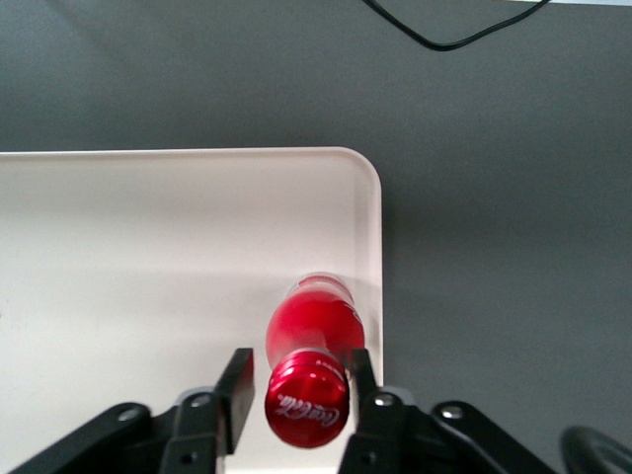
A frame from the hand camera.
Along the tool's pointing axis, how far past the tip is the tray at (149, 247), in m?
0.150
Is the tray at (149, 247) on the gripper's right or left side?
left
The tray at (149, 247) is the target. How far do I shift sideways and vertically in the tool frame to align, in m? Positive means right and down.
[-0.127, -0.026]
